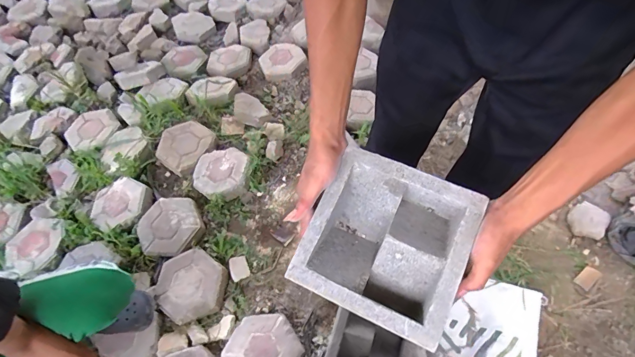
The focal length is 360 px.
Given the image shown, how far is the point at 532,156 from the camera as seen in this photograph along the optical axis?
0.555 metres

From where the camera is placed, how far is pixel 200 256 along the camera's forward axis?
3.665 ft

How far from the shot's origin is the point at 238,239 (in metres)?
1.156

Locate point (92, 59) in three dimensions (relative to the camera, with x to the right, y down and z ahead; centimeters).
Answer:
(-105.4, -55.5, 167.5)

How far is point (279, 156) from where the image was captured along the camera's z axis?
132.0 cm

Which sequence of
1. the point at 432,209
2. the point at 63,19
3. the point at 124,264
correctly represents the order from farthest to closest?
the point at 63,19 → the point at 124,264 → the point at 432,209

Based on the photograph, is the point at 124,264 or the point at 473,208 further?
the point at 124,264

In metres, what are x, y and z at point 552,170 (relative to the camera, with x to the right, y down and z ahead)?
(0.269, -0.009, 0.410)

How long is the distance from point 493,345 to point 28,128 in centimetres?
181.9

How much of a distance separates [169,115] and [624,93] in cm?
139.8

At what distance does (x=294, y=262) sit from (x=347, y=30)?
30.4cm

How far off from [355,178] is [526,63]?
0.973 ft

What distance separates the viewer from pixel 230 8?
196.5cm

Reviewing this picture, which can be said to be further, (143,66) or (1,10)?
(1,10)

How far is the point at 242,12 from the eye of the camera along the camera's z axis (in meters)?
1.948

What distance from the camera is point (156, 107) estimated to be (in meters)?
1.458

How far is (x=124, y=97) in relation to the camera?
5.007 ft

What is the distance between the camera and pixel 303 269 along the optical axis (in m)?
0.454

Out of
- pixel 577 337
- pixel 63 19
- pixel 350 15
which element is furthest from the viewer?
pixel 63 19

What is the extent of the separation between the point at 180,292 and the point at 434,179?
2.878ft

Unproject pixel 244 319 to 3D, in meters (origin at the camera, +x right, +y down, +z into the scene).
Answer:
(-0.206, 0.399, 1.015)

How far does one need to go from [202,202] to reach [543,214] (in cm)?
108.6

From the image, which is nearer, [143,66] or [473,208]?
[473,208]
